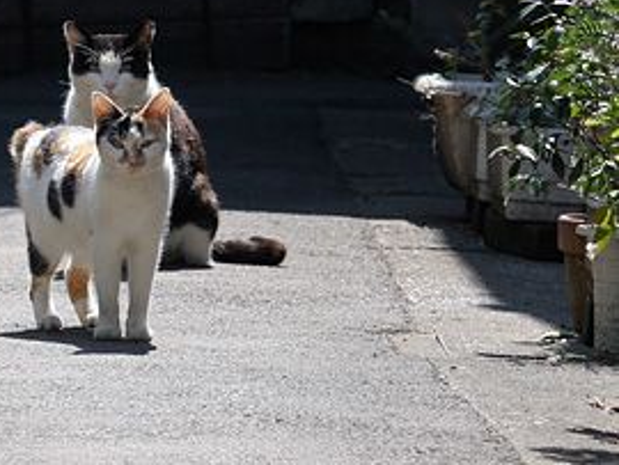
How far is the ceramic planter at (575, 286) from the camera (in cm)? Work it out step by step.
Opposite edges: (571, 212), (581, 342)
Physical span ≈ 35.0 cm
Apparent span = √((581 − 571)² + (342 − 212)²) = 130 px
Focal length ≈ 4780 px
Distance from the camera = focal length × physical span ÷ apparent span = 4780 × 35.0 ÷ 130 = 1286.9 cm
